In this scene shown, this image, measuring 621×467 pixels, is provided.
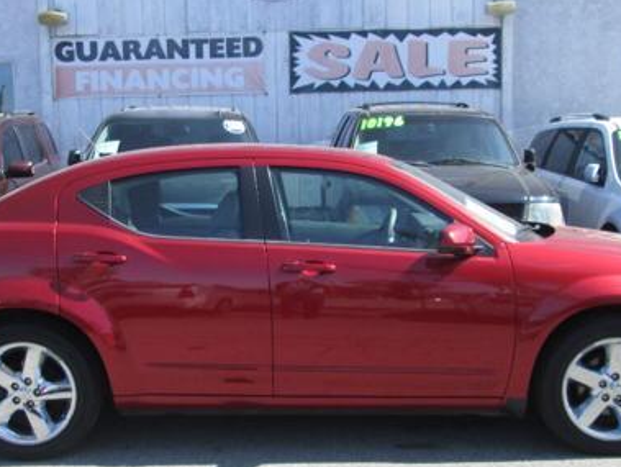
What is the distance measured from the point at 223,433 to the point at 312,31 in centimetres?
1055

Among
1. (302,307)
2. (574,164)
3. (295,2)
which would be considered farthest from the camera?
(295,2)

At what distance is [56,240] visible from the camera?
189 inches

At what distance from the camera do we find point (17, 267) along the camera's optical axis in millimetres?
4758

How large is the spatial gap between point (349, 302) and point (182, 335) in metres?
0.85

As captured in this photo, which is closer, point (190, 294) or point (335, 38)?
point (190, 294)

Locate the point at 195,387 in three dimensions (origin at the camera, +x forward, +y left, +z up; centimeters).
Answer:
(481, 58, -78)

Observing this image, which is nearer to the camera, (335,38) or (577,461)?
(577,461)

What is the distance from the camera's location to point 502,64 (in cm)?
1507

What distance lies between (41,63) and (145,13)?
177 centimetres

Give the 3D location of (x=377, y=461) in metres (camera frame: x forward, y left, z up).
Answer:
(4.82, -0.34, -1.16)

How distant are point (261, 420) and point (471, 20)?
1087cm

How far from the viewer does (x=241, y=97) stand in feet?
49.1

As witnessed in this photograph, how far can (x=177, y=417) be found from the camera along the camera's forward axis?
18.2 ft

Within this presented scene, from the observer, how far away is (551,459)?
4.84 metres

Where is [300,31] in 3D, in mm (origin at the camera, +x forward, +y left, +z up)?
(14910, 153, 3102)

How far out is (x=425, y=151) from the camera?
9.48 meters

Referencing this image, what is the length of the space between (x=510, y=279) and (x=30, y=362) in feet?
8.04

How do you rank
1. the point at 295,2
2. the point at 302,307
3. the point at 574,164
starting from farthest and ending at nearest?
the point at 295,2 → the point at 574,164 → the point at 302,307

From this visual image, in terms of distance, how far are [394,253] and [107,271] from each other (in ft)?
4.71

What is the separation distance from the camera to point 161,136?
9.92 metres

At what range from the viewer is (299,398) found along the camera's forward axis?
4826 millimetres

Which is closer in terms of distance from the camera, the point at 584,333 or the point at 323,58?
the point at 584,333
